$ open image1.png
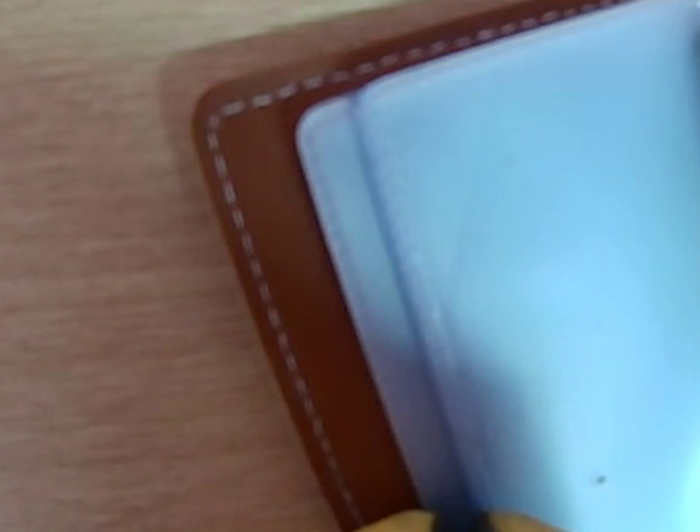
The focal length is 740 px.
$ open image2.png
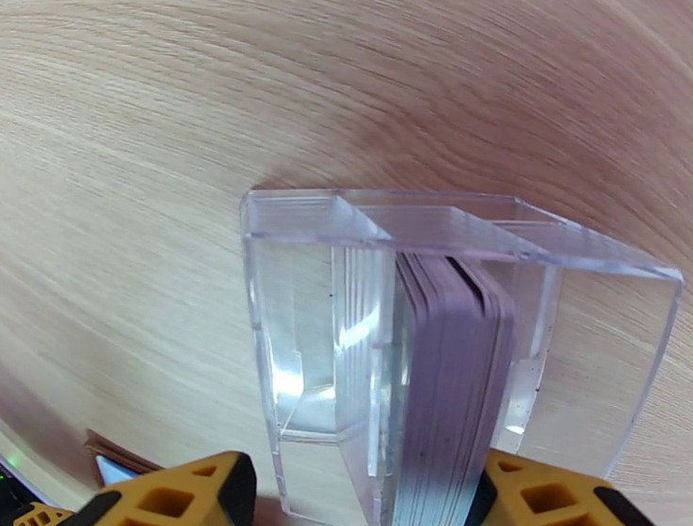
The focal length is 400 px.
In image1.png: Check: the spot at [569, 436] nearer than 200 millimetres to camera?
yep
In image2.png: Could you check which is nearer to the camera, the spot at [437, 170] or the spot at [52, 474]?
the spot at [437, 170]
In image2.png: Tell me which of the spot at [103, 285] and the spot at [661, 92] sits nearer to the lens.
the spot at [661, 92]
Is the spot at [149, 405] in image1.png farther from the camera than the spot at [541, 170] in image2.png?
nope
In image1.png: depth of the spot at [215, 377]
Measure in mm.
90 millimetres
